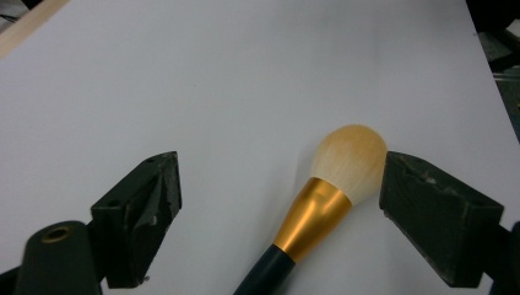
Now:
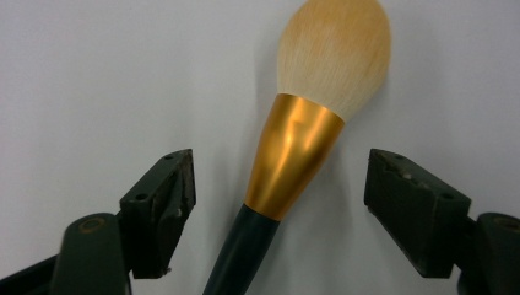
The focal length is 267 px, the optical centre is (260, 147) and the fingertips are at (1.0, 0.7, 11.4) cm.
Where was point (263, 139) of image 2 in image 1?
[294, 203]
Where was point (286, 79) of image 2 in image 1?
[317, 168]
